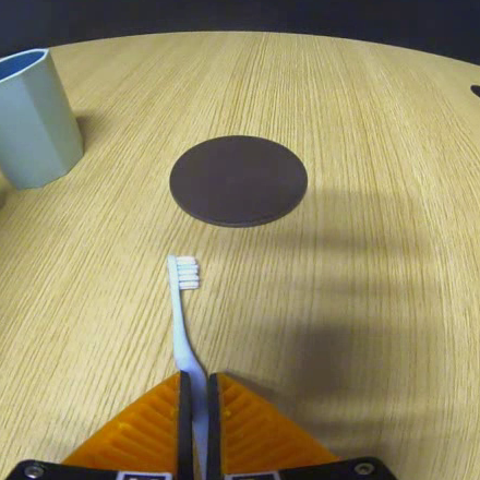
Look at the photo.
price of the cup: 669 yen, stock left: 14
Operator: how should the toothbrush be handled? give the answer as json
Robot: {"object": "toothbrush", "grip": "hold it by the handle", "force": "gentle", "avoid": "touching the bristles"}
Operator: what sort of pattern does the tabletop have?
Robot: it has a streaky wood grain pattern.
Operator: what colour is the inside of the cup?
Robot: the inside of the cup is blue.
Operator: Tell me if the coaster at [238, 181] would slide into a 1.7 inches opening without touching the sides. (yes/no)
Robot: No
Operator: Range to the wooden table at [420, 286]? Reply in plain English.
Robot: Looking through the camera, the wooden table at [420, 286] is about 6 inches away.
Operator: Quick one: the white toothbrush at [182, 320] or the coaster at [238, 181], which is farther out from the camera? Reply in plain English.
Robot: Between the coaster at [238, 181] and the white toothbrush at [182, 320], the more distant from the lens is the coaster.
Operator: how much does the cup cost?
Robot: the cup costs 669 yen.
